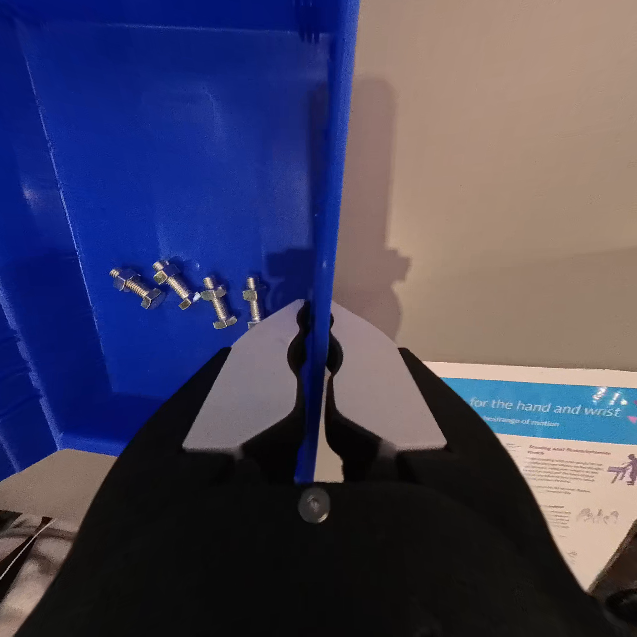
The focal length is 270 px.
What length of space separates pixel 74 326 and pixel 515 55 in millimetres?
328

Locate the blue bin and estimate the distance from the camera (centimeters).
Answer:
(172,155), 16.7 centimeters

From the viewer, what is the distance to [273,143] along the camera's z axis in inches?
6.24

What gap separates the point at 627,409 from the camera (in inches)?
7.81

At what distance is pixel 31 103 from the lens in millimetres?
162

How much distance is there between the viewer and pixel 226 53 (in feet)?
0.47

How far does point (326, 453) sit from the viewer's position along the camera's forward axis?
25.5cm

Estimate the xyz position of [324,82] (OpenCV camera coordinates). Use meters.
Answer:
(0.003, -0.128, 0.145)

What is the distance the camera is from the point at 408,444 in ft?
0.21

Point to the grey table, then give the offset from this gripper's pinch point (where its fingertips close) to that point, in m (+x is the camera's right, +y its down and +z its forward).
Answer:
[482, 172], offset (0.098, -0.079, 0.011)

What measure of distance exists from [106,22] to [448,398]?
24.7 centimetres

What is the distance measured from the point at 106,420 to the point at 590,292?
1.218 feet

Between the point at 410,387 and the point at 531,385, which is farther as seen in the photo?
the point at 531,385

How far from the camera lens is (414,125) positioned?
151mm

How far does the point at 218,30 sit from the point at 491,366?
26.9 cm

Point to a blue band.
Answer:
(539, 413)

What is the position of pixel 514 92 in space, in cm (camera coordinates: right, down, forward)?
(10.4, -12.0, 14.2)

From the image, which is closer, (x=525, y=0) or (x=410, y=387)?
(x=410, y=387)

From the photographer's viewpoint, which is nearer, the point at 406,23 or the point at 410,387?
the point at 410,387

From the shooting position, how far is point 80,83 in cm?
15.8
